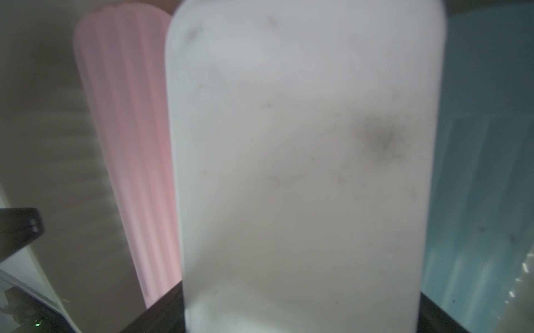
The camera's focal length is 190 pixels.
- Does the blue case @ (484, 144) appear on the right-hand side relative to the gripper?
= yes
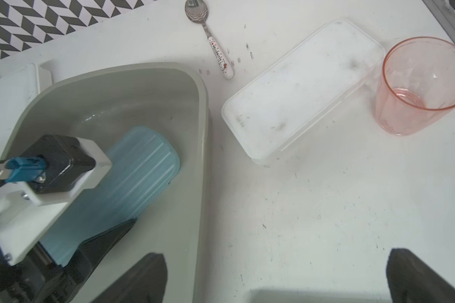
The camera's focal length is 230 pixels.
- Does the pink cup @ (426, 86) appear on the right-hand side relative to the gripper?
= yes
